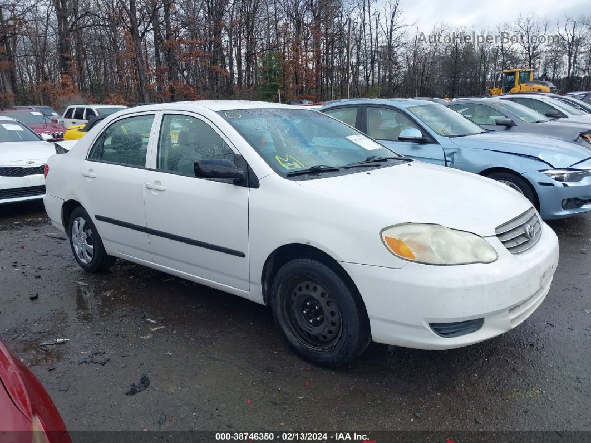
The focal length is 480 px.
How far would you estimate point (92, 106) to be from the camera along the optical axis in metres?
18.2

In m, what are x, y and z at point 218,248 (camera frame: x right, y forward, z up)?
(-0.55, 3.45, -0.19)

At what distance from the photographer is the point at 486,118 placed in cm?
891

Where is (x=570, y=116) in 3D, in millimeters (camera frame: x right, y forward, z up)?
(6321, 10945, 2408)

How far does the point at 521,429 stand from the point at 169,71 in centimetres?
3447

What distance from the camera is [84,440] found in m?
2.49

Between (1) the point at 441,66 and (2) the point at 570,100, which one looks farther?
(1) the point at 441,66

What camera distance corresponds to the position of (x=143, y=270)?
5070 mm

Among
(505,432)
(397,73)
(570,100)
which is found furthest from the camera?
(397,73)

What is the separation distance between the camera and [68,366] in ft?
10.5

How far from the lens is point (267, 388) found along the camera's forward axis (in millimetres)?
2885

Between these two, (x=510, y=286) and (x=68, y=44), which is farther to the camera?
(x=68, y=44)

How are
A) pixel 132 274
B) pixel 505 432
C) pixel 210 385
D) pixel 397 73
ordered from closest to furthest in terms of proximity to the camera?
pixel 505 432, pixel 210 385, pixel 132 274, pixel 397 73

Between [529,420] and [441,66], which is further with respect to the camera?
[441,66]

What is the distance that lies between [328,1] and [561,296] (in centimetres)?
4430

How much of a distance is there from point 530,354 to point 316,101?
1601 inches

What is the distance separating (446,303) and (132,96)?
37.0m

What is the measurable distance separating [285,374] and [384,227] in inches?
45.5

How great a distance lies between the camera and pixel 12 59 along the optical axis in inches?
1528

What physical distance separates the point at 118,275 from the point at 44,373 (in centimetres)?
185

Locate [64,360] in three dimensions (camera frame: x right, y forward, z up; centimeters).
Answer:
(-160, 329, -96)

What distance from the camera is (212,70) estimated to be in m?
37.7

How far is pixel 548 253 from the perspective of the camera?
10.0 ft
